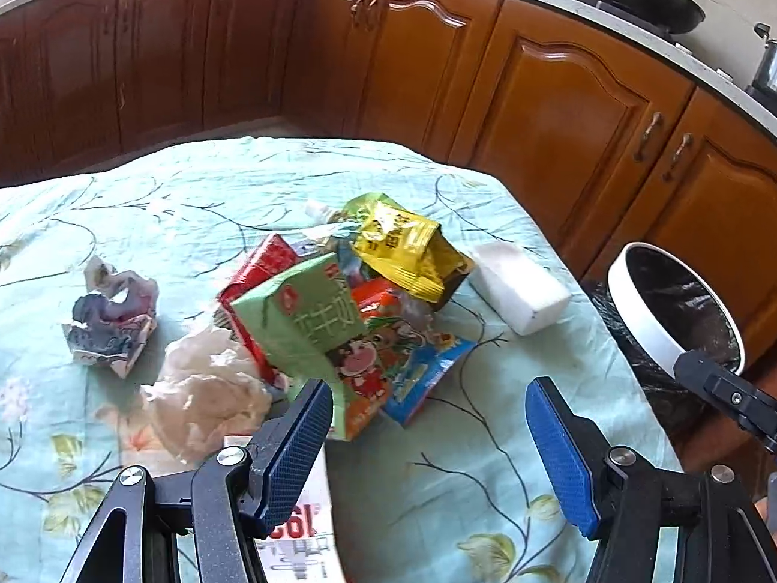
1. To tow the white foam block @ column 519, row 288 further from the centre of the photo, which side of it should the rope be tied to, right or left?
right
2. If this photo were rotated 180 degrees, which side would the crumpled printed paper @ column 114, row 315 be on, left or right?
right
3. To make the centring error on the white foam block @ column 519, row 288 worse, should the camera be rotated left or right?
left
